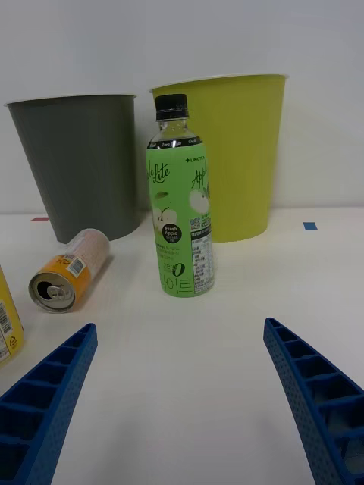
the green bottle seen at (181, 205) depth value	29.0 cm
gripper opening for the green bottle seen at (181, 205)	5.9 cm
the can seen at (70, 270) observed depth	32.2 cm
